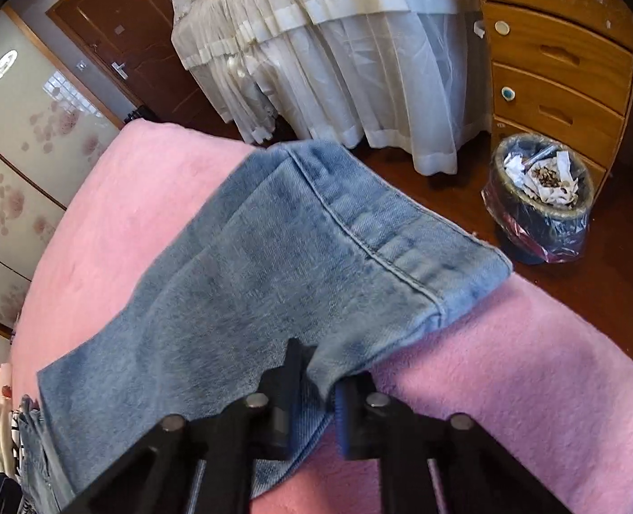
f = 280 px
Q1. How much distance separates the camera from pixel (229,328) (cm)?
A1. ~12.8cm

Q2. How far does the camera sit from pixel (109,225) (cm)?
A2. ~31.5cm

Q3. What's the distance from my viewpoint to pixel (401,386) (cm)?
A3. ~9.4cm

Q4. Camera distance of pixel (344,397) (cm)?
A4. ~7.9cm

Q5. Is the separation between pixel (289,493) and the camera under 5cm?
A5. no

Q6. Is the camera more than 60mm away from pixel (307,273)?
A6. yes

